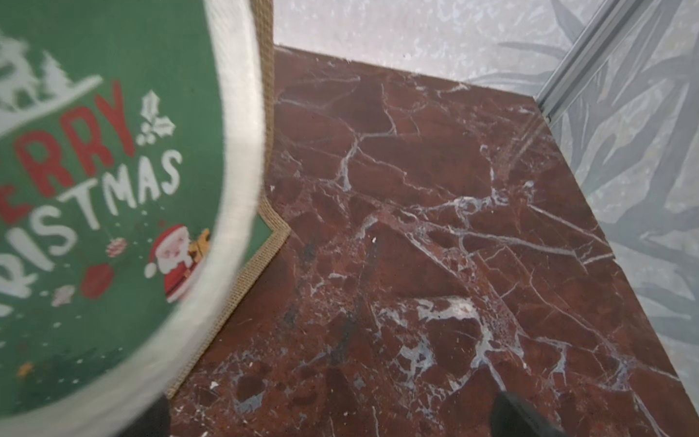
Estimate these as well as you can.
In this picture, how far from the camera is the spot at pixel [505, 363] in centimetres? Roughly is fine. Write numbers in words.

twenty-five centimetres

Out of the spot at pixel [396, 114] and the spot at pixel [378, 55], which one is the farther away?

the spot at pixel [378, 55]

Is the spot at pixel [272, 311] or is the spot at pixel [535, 75] the farther one from the camera?

the spot at pixel [535, 75]

